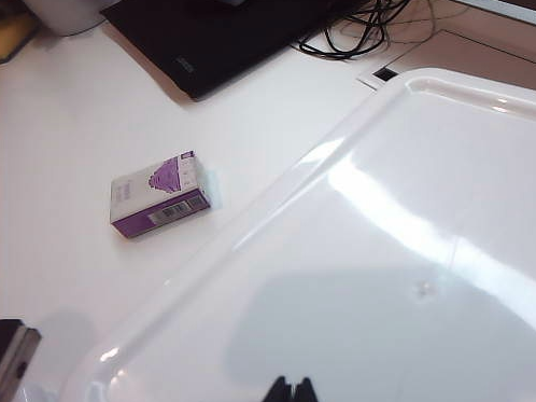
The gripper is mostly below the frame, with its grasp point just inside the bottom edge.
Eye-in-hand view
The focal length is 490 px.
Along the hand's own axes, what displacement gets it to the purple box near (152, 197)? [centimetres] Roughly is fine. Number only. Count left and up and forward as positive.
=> [15, -12, 28]
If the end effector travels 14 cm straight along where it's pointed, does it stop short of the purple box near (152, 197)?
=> yes
